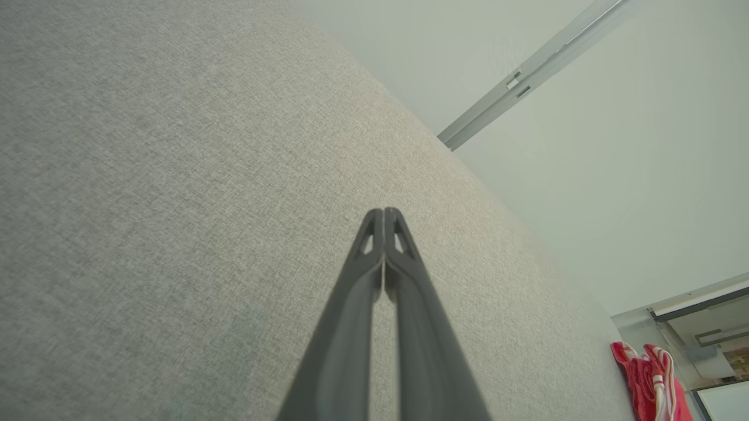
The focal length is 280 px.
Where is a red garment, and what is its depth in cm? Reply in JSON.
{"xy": [659, 399], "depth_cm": 36.3}
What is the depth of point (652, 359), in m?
0.404
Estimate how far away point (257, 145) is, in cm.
19.4
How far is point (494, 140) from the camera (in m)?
0.765
